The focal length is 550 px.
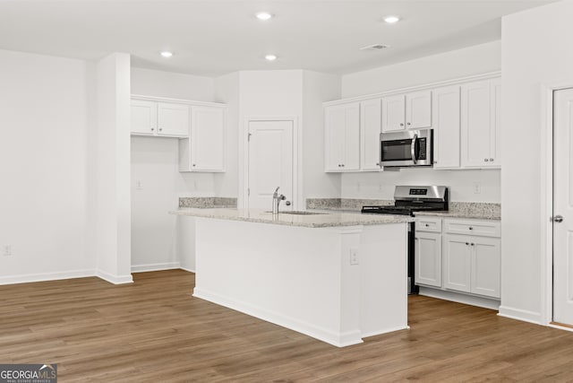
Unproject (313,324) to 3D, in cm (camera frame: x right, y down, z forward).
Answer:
(21, 103, 430)

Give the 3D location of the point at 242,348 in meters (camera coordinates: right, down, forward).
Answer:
(-0.32, 1.12, 3.97)

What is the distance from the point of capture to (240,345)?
404cm

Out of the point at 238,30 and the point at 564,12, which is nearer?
the point at 564,12

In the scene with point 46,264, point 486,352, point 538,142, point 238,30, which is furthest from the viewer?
point 46,264

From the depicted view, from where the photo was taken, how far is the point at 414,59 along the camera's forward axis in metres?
6.84

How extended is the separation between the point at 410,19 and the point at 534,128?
1510 millimetres

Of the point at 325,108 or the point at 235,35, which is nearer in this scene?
the point at 235,35

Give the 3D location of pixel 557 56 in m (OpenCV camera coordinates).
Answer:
(2.26, -1.13, 4.62)

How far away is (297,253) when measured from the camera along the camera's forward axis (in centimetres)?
449

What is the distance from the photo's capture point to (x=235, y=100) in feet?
25.5

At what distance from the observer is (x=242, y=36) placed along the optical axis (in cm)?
587

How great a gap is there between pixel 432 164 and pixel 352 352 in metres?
3.07

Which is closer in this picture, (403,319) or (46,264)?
(403,319)

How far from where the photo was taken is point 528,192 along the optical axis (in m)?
4.79

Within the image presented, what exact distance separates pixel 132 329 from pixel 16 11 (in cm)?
305

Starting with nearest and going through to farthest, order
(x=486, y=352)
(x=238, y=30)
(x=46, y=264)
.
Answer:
1. (x=486, y=352)
2. (x=238, y=30)
3. (x=46, y=264)

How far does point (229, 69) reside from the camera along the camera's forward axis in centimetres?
757

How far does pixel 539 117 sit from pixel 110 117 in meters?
4.76

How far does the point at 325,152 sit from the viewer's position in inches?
301

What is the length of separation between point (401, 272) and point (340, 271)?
731 millimetres

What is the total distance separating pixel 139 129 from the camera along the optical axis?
716 centimetres

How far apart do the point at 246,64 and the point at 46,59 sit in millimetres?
2466
